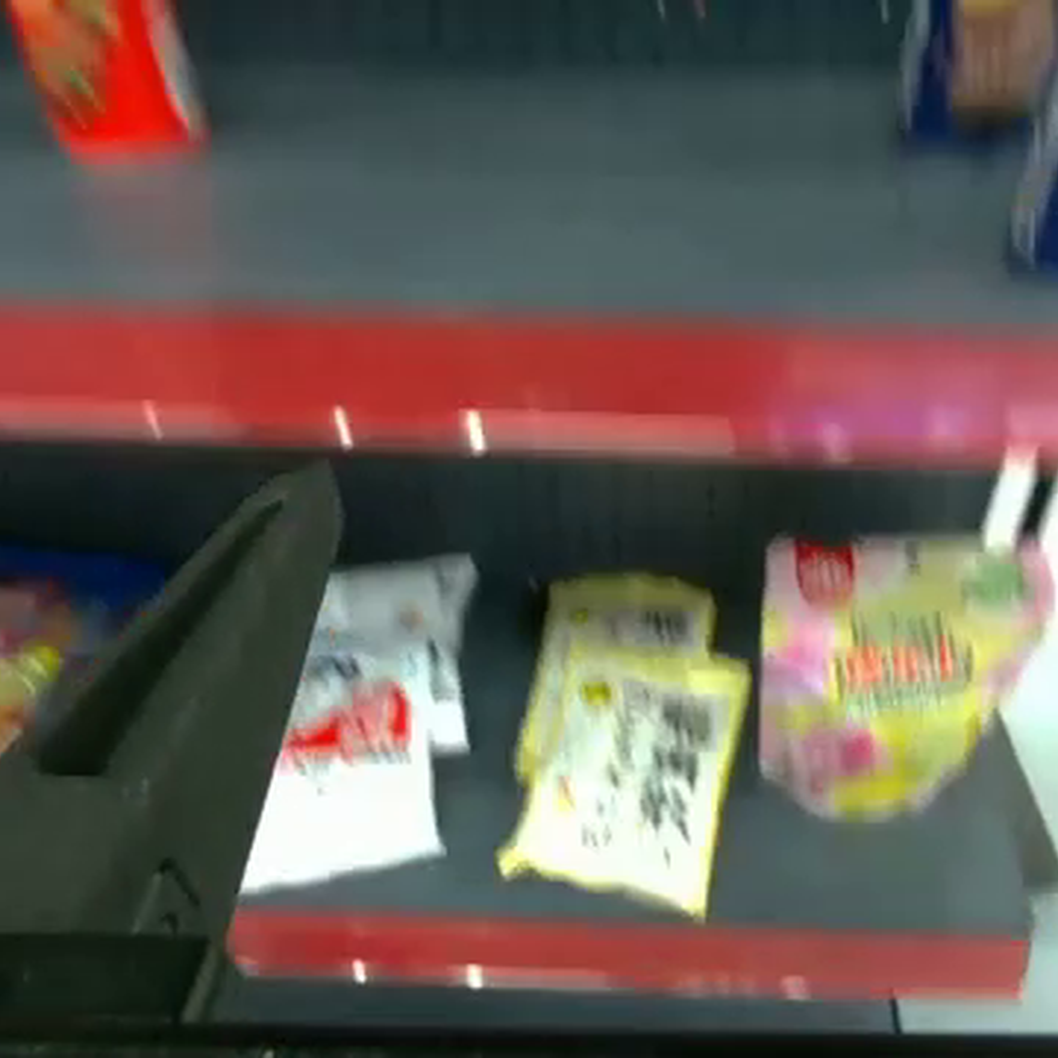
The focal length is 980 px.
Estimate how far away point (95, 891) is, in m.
0.069
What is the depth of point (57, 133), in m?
0.476
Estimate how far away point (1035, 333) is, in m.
0.315
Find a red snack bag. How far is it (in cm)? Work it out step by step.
Pixel: (101, 48)
Opposite edges: (38, 91), (182, 51)
Apparent size = √((182 - 38)² + (91 - 51)²) = 149 px
Physical size ≈ 6.5 cm
Distance = focal length · physical size / apparent size = 980 · 6.5 / 149 = 42.8 cm
